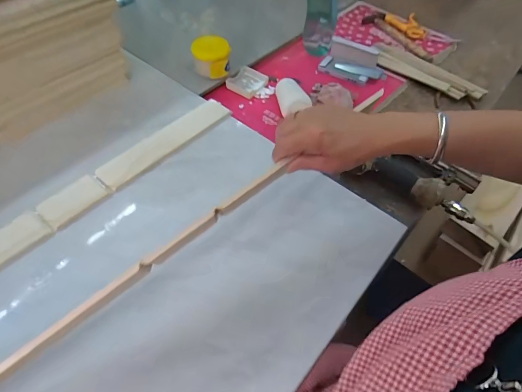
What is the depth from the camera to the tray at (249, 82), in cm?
79.6
